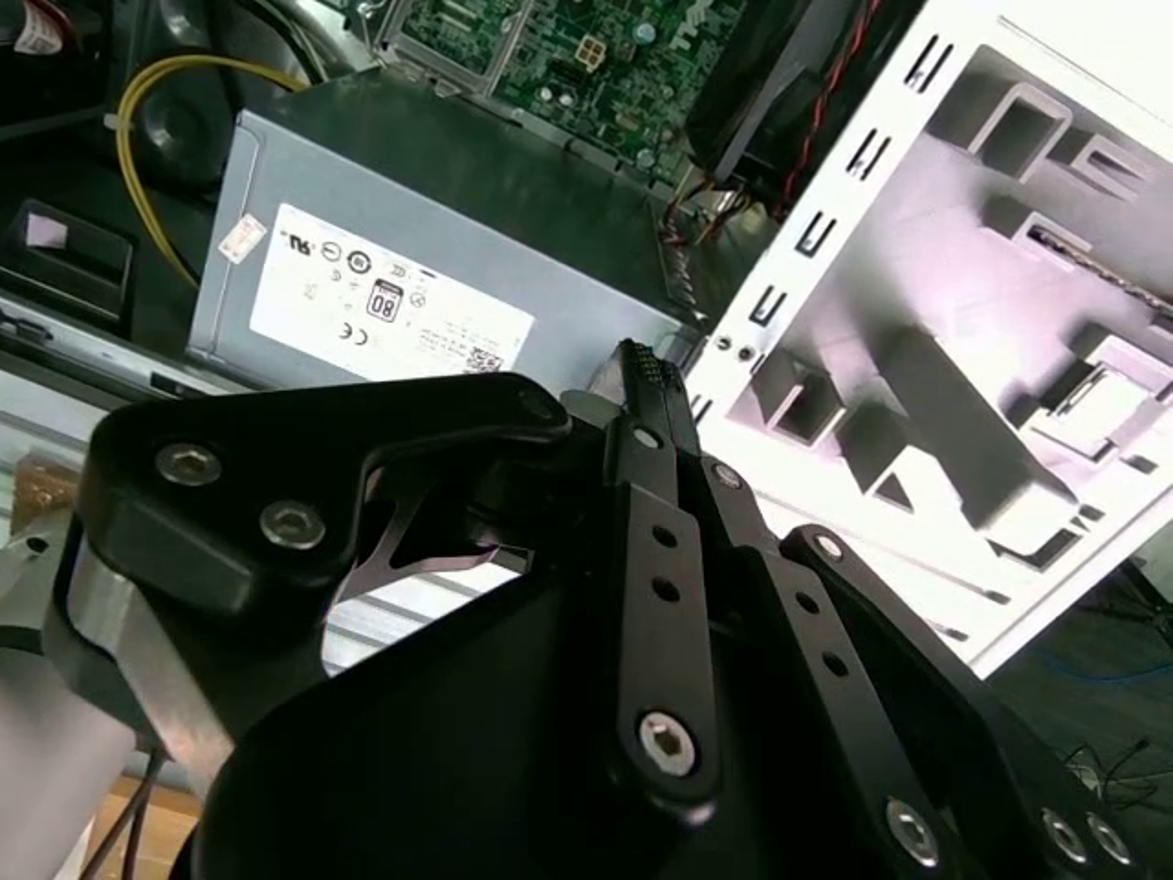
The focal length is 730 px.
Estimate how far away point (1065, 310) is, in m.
0.368
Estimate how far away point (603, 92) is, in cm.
31.2
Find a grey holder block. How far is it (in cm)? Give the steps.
Position in the image: (1008, 123)
Opposite edges: (981, 158), (1026, 82)
Span in the image = sqrt((1026 - 981)^2 + (158 - 82)^2) = 88 px
True span ≈ 3.8 cm
Distance = focal length * true span / span in the image = 730 * 3.8 / 88 = 31.5 cm
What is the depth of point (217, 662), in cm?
6.9
